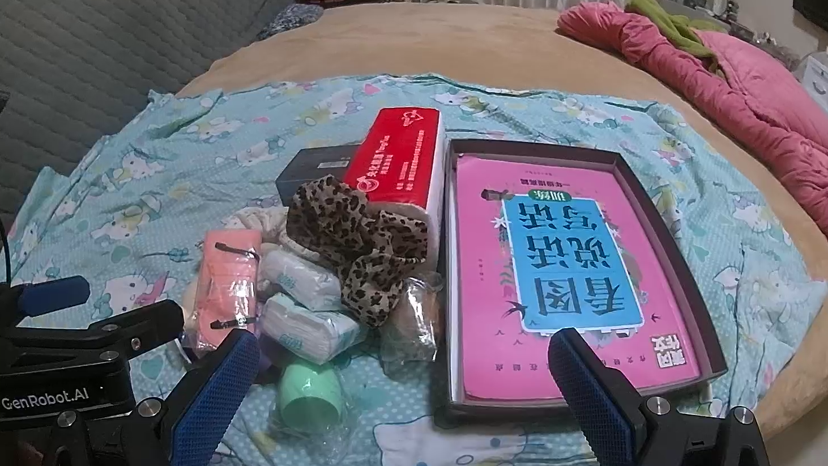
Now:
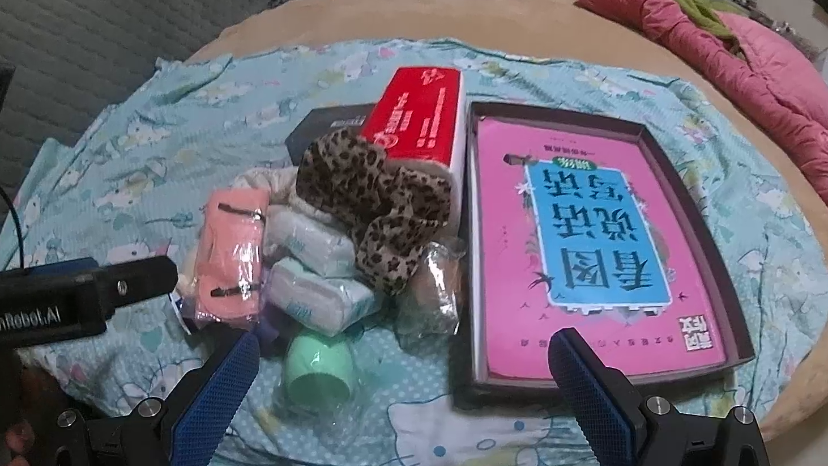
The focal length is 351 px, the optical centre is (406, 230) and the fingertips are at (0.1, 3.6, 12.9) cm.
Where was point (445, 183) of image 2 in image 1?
[422, 224]
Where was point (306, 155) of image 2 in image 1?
[294, 198]
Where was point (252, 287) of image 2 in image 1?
[248, 320]
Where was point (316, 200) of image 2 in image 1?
[305, 240]
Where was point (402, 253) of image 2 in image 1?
[383, 288]
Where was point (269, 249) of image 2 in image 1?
[262, 285]
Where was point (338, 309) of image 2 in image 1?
[326, 340]
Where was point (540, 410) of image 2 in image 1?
[515, 427]
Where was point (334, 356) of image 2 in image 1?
[323, 382]
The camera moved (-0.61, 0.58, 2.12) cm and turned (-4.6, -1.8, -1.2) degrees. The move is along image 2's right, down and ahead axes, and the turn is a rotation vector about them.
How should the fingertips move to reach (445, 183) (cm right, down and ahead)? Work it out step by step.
Match in image 1: (422, 224)
Lens distortion: small
With the camera's turn undone = (422, 224) rotated by (4.6, 1.8, 1.2) degrees = (434, 196)
Shift in y = 196 - 183 = 13 px
Pixels from centre = 196 - 230 = -34 px
Depth = (focal length · move down - pixels from centre · move ahead) / shift = (351 · 0.58 - (-34) · 2.12) / 13 = (203.58 - (-72.08)) / 13 = 275.66 / 13 = 21.2 cm
Right of the camera = (x - centre x) · depth / focal length = (445 - 406) · 21.2 / 351 = 2.4 cm
Down from the camera = (y - centre y) · depth / focal length = (183 - 230) · 21.2 / 351 = -2.8 cm
From the fingertips = (right, down, depth) - fingertips = (2.4, -2.8, 21.2) - (0.1, 3.6, 12.9) = (2.3, -6.4, 8.3) cm
Between the fingers? no
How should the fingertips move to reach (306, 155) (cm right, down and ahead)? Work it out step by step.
Match in image 1: (294, 198)
Lens distortion: too large to triangulate
Depth by eye ≈ 21.4 cm
Right of the camera ≈ -6.4 cm
Down from the camera ≈ -4.8 cm
From the fingertips = (right, down, depth) - fingertips = (-6.4, -4.8, 21.4) - (0.1, 3.6, 12.9) = (-6.5, -8.4, 8.5) cm
Between the fingers? no
